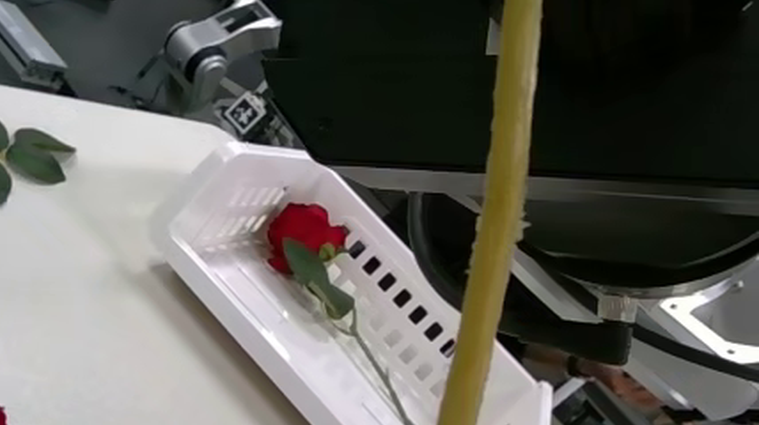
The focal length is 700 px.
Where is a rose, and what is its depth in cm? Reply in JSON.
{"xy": [311, 225], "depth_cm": 72.7}
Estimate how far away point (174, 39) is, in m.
2.066
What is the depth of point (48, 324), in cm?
44.5
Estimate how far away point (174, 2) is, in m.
5.007
